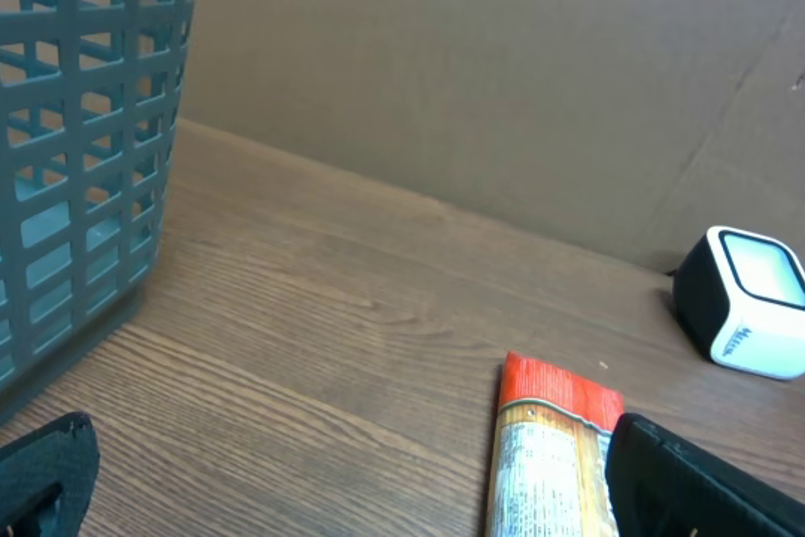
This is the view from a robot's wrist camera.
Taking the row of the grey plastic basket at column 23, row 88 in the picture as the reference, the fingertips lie below it.
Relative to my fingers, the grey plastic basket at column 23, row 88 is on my left.
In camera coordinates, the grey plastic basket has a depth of 0.170 metres.
